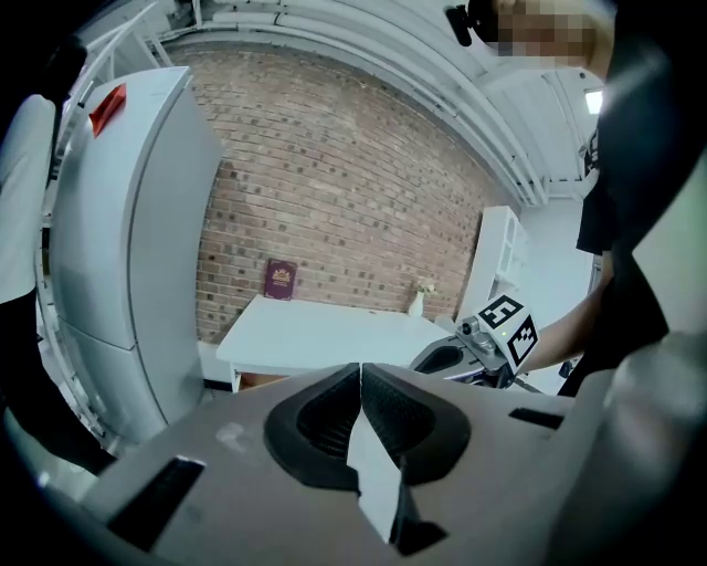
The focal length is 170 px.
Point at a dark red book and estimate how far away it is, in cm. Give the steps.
Pixel: (281, 274)
Endpoints: (266, 277), (294, 282)
Span in pixels = sqrt((294 - 266)**2 + (282 - 277)**2) = 28 px
Physical span ~ 15.4 cm
Depth = focal length * physical span / span in pixels = 170 * 15.4 / 28 = 93.5 cm
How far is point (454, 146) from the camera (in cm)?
115.2
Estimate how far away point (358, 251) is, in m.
1.054
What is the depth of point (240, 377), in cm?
44.7
